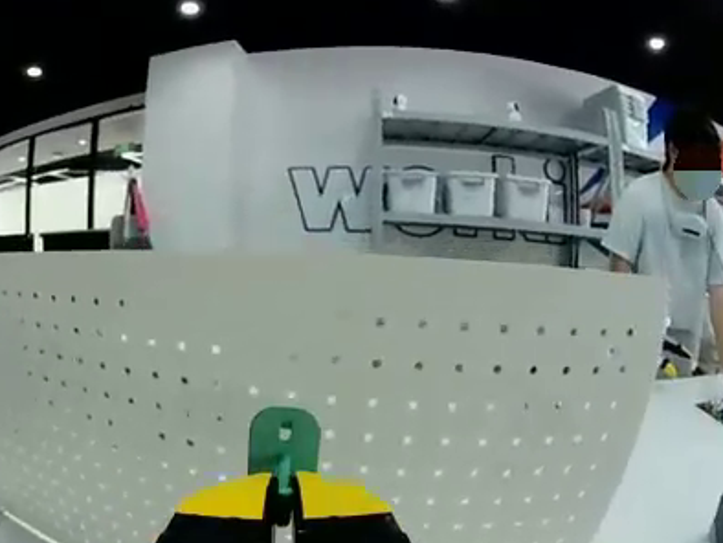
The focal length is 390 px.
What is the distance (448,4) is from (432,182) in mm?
1552

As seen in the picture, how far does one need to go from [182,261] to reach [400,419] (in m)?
0.175

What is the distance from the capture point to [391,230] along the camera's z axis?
2614 mm

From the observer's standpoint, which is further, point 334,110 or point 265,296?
point 334,110

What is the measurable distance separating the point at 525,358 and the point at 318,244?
2491mm

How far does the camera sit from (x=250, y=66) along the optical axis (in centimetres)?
258.9

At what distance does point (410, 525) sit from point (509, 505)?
3.03 inches

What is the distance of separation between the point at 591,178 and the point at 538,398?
2919 mm

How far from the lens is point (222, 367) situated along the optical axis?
23.8 cm

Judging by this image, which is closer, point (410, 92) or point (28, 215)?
point (410, 92)

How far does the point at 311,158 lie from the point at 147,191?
1.192 meters

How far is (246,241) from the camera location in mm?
2674

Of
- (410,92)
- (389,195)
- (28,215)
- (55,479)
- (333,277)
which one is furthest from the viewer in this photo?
(28,215)

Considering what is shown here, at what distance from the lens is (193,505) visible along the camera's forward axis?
0.074 meters

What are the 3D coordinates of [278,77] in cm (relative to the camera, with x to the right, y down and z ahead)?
(-55.9, -145.4, 259.3)

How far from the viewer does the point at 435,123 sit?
6.896 feet

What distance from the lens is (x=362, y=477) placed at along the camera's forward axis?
24.2 centimetres

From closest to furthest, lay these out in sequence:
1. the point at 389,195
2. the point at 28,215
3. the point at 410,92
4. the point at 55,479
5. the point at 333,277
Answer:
the point at 333,277 → the point at 55,479 → the point at 389,195 → the point at 410,92 → the point at 28,215

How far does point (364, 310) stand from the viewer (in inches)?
9.07

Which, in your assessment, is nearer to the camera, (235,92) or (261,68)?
(235,92)

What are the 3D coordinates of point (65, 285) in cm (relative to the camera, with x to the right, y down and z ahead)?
(-23.0, 0.8, 24.0)

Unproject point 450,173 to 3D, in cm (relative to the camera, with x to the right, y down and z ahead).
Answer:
(50.8, -54.2, 208.5)

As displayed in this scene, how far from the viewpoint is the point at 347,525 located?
75 mm
